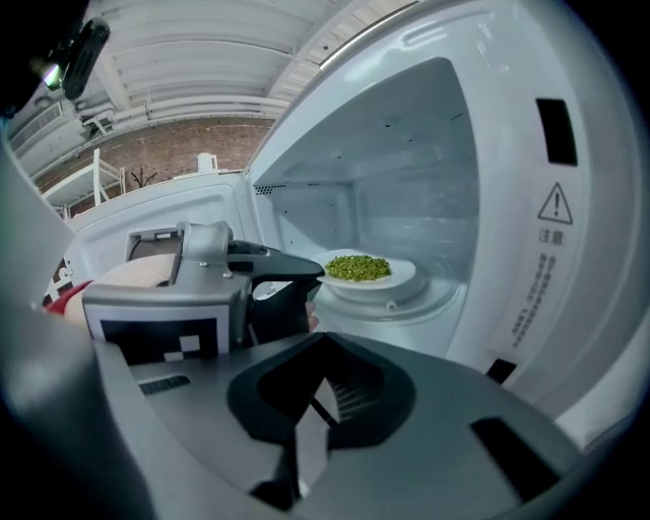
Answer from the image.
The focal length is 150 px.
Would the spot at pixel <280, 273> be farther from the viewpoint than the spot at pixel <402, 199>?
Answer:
No
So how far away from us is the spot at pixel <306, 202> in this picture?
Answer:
About 284 millimetres
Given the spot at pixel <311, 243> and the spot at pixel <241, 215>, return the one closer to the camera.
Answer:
The spot at pixel <241, 215>
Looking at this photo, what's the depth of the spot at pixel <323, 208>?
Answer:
About 313 millimetres
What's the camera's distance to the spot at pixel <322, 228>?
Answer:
About 323 millimetres
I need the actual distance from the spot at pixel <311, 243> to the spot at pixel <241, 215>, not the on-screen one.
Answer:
About 143 millimetres
